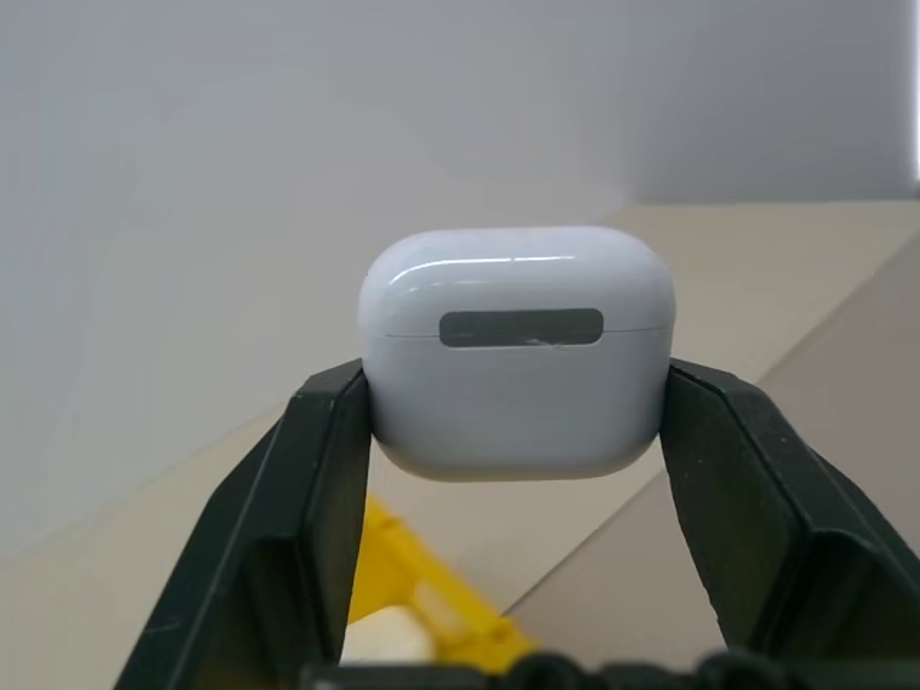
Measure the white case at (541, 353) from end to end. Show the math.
Physical size ≈ 4.8 cm
Edges: (362, 358), (669, 350)
Size in pixels = √((669 - 362)² + (358 - 350)²) = 307 px
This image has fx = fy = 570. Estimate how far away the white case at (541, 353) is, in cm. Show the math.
Depth = focal length × physical size / size in pixels = 570 × 4.8 / 307 = 8.9 cm
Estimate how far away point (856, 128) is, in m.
0.869
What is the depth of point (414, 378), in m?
0.088
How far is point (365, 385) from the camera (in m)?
0.092
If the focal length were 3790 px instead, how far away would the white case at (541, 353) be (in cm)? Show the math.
Depth = focal length × physical size / size in pixels = 3790 × 4.8 / 307 = 59.3 cm
